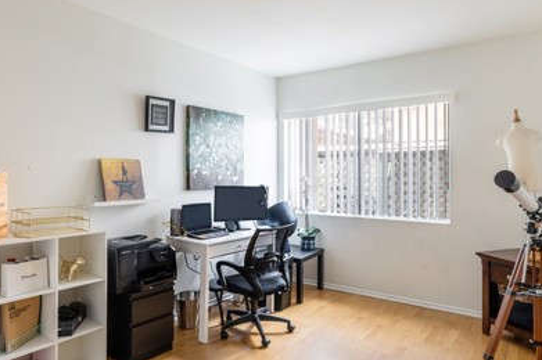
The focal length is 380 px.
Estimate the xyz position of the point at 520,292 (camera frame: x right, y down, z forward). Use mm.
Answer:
(1395, 633, 2190)

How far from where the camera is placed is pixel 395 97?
4.03m

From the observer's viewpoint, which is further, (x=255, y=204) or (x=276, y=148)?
(x=276, y=148)

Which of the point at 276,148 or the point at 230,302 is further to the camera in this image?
the point at 276,148

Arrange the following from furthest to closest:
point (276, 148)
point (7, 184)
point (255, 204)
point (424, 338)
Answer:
point (276, 148) → point (255, 204) → point (424, 338) → point (7, 184)

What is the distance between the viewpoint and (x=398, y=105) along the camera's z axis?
4012 millimetres

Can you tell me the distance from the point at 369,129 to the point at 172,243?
2.43 metres

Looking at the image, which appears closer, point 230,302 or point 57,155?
point 57,155

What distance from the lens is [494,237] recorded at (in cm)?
354

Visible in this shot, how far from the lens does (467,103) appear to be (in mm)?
3646

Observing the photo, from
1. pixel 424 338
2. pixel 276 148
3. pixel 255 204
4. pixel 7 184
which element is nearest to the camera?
pixel 7 184

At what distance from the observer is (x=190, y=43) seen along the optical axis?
3592 mm

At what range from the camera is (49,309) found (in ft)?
7.78

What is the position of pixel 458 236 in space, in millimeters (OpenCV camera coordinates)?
(1783, 536, 3717)

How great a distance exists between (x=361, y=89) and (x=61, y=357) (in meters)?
3.71

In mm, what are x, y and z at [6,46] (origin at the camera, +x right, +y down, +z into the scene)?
(-1691, -853, 2393)

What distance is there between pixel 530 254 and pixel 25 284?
3045 millimetres

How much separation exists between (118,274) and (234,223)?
137 centimetres

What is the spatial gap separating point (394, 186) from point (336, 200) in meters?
0.71

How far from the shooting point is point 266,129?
4.71 meters

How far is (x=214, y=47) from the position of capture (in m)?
3.72

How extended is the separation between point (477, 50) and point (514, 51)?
11.8 inches

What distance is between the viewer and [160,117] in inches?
132
